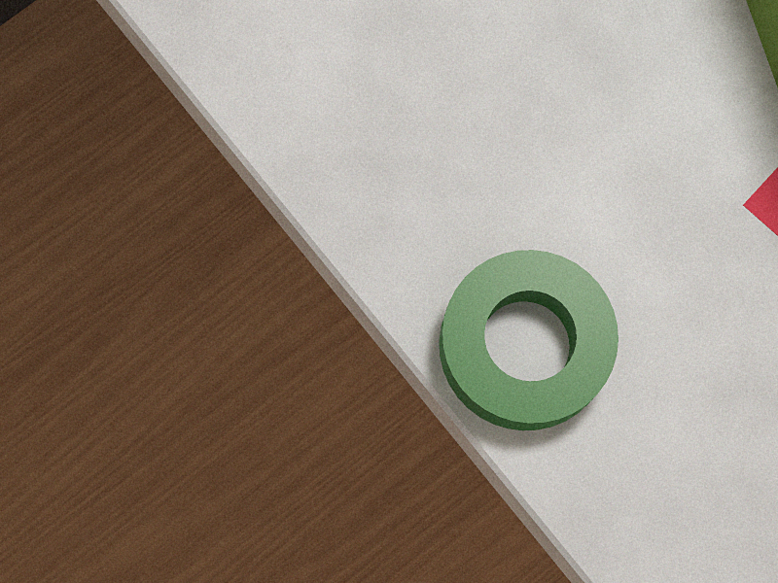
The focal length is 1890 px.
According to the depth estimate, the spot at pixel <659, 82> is 27.3 in from the camera.
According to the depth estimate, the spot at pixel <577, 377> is 25.6 in from the camera.
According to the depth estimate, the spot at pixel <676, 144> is 27.1 in from the camera.
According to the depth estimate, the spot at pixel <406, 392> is 58.0 in from the camera.
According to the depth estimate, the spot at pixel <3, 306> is 58.0 in from the camera.
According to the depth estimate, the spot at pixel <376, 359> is 58.1 in from the camera.
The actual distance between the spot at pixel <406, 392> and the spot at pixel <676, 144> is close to 31.5 in.
